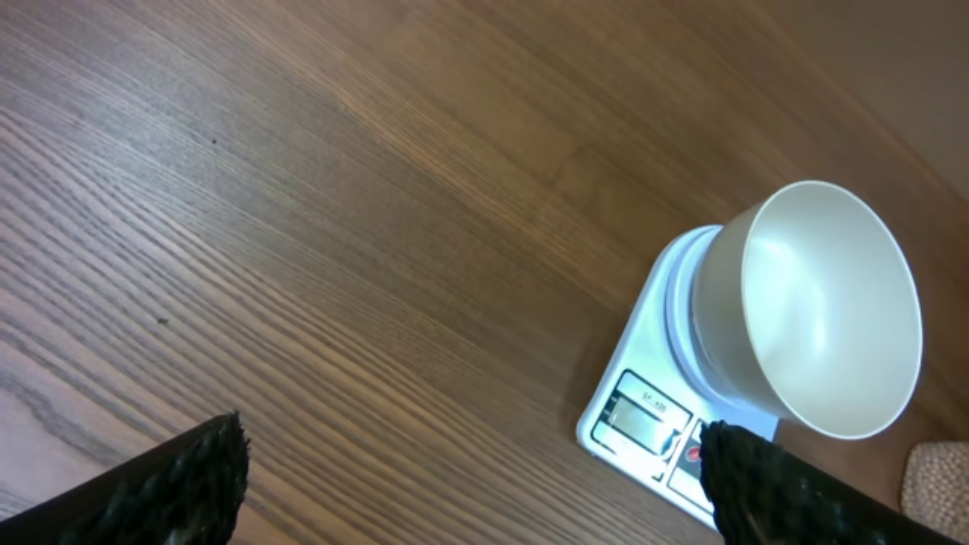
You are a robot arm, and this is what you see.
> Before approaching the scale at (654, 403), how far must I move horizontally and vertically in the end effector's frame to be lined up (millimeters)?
The gripper should go 121 mm to the right and 165 mm down.
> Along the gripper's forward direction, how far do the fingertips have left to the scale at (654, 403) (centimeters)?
About 20.3 cm along the axis.
